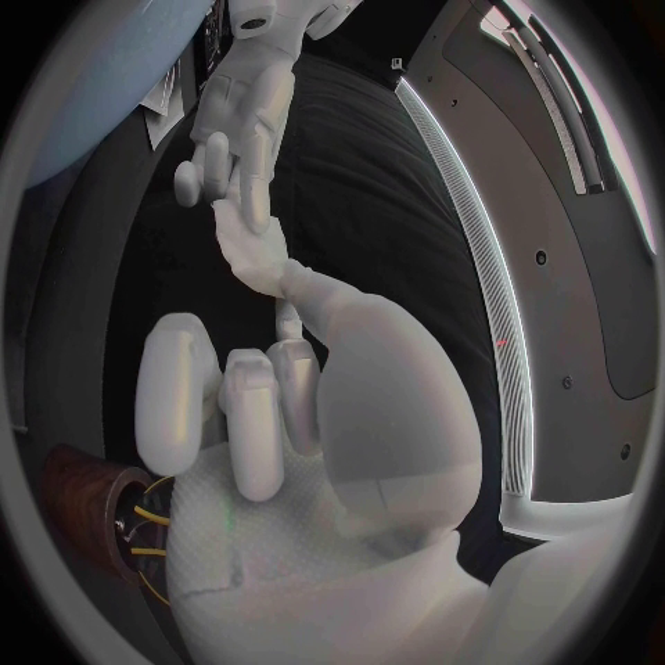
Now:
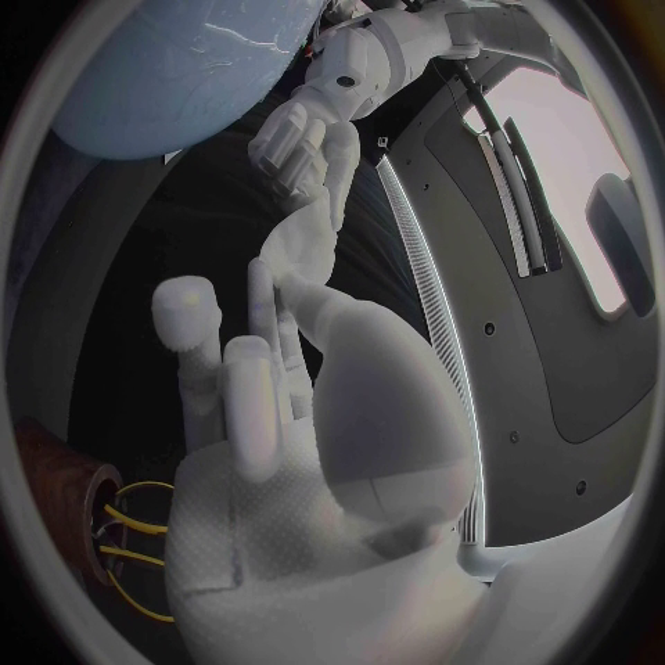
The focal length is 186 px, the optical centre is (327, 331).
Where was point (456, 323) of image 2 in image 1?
[504, 251]
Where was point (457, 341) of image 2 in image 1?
[507, 272]
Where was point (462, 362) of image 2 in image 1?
[512, 295]
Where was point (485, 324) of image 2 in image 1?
[536, 253]
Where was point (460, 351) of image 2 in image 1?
[510, 282]
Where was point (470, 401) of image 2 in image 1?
[521, 338]
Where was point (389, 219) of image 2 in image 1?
[419, 144]
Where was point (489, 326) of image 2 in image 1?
[541, 254]
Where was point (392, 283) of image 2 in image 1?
[430, 212]
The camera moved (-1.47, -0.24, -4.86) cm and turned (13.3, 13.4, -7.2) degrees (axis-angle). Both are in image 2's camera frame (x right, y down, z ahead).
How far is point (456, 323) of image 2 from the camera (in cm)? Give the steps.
Same point in image 1: (504, 251)
Lens distortion: too large to triangulate
Estimated depth ≈ 127.7 cm
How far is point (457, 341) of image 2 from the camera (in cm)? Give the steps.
Same point in image 1: (507, 272)
Lens distortion: too large to triangulate
Estimated depth ≈ 123.6 cm
